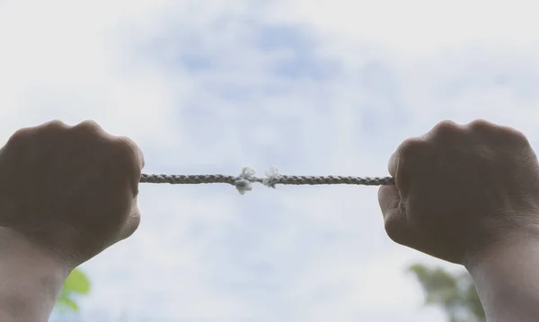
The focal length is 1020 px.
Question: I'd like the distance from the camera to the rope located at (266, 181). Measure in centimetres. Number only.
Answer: 62.7

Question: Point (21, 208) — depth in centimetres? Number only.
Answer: 55.0

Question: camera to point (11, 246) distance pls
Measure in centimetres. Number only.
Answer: 53.8

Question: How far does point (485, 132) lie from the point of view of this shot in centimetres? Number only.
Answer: 57.4

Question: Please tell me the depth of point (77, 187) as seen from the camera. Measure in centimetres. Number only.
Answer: 55.5

